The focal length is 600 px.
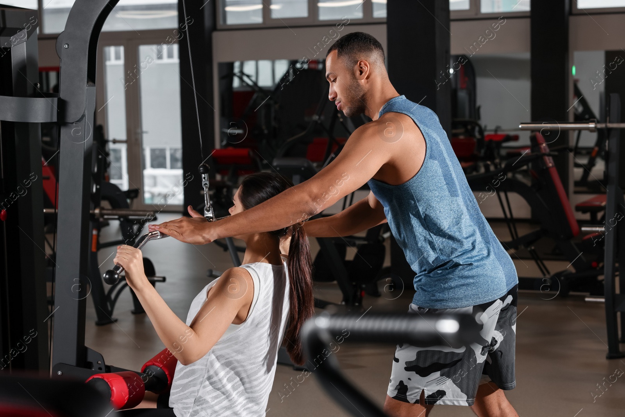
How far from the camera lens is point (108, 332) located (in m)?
4.07

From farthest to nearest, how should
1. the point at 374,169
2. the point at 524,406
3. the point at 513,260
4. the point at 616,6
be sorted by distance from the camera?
the point at 616,6
the point at 513,260
the point at 524,406
the point at 374,169

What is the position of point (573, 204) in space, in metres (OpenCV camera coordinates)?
(3.33, -0.05, 7.64)

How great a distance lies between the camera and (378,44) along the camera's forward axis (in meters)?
1.73

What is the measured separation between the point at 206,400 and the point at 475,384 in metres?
0.74

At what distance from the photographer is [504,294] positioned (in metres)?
1.67

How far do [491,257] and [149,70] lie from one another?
8.31 meters

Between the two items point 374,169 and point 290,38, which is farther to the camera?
point 290,38

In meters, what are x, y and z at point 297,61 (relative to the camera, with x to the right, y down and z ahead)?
(-0.22, -2.07, 8.41)

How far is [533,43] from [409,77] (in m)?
3.42

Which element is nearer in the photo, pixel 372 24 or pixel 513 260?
pixel 513 260

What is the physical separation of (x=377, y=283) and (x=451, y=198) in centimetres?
340

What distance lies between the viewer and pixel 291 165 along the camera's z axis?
3994 mm

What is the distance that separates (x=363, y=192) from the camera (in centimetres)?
818

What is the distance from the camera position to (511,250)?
6.47m

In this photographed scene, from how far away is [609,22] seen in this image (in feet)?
23.6

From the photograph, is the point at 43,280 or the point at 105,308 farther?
the point at 105,308

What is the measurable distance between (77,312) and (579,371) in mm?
2747

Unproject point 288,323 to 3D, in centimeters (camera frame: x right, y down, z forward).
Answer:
(-7, 32, 167)

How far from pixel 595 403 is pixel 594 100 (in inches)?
221

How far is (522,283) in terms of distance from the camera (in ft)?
15.4

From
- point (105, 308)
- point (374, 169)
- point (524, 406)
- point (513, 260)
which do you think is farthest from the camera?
point (513, 260)

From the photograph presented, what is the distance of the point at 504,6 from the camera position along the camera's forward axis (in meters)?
7.65
